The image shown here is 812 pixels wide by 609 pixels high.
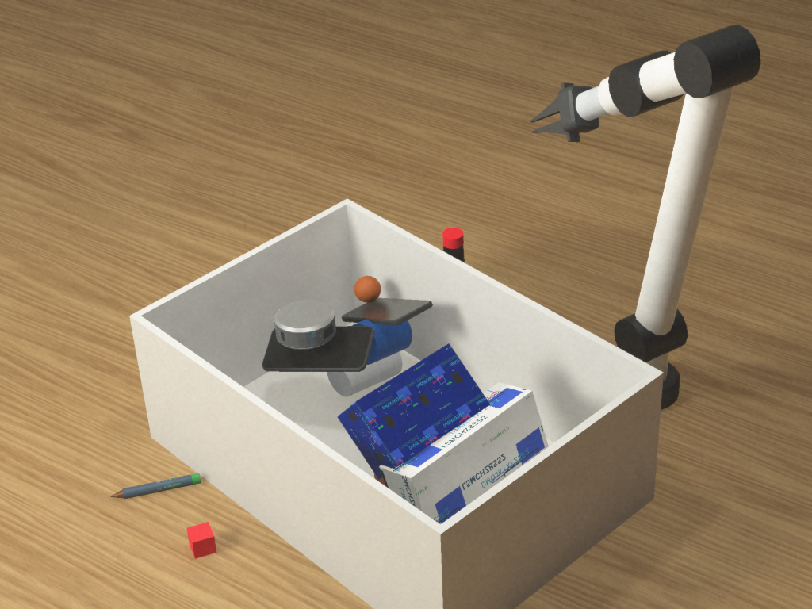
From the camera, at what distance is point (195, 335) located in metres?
2.235

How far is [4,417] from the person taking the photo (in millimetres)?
2323

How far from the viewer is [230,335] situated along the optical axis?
2286 mm

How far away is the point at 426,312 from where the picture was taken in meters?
2.319

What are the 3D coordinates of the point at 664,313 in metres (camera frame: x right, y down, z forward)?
(0.357, 0.013, 2.180)

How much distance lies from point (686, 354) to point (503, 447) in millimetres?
485

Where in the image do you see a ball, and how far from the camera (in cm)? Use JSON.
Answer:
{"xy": [367, 289], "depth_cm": 230.9}

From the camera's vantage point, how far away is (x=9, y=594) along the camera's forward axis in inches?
80.23

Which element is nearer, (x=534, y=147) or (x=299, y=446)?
(x=299, y=446)

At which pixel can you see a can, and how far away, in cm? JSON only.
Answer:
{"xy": [304, 324], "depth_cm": 218.2}

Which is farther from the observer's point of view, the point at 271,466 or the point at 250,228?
the point at 250,228

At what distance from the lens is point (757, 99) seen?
2.990 metres

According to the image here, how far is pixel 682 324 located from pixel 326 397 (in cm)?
52.9

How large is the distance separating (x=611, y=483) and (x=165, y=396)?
0.623m

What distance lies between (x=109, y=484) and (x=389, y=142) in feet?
3.223

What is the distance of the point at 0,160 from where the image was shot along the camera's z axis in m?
2.917

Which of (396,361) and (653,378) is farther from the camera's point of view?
(396,361)

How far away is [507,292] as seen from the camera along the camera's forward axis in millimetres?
2154

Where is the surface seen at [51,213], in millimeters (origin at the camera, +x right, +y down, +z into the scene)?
(-621, -159, 2764)
